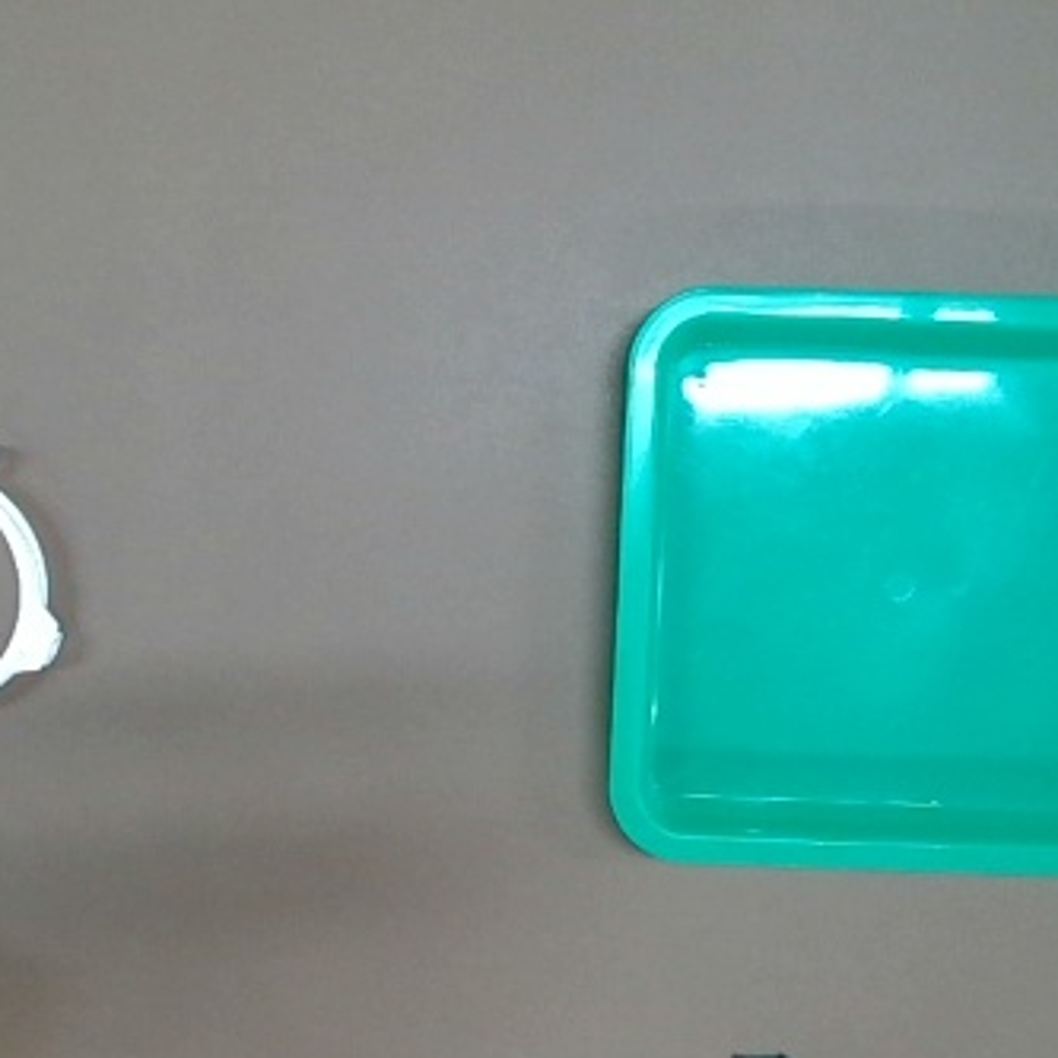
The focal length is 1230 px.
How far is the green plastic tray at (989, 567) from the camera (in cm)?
56.5
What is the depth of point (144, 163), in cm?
57.1
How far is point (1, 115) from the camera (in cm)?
57.0
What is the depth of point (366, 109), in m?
0.565
